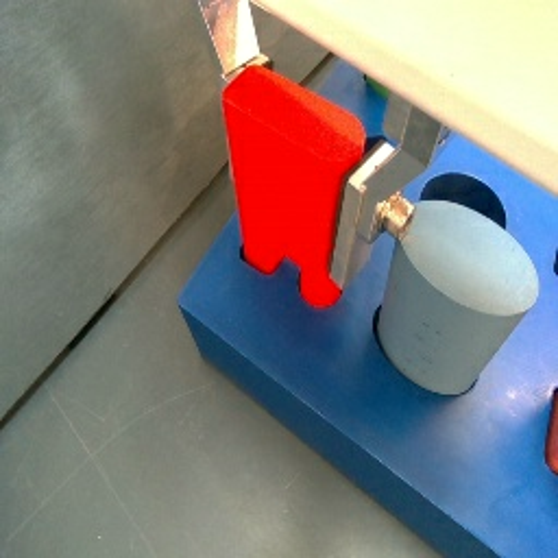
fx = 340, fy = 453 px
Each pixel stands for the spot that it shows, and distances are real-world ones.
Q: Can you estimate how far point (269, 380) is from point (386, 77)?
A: 0.108 m
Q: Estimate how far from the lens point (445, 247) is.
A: 0.109 m
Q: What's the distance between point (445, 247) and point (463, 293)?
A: 0.014 m
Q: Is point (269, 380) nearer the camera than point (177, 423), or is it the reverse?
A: Point (269, 380)
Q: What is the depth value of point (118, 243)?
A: 0.231 m
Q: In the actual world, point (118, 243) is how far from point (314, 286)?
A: 0.148 m
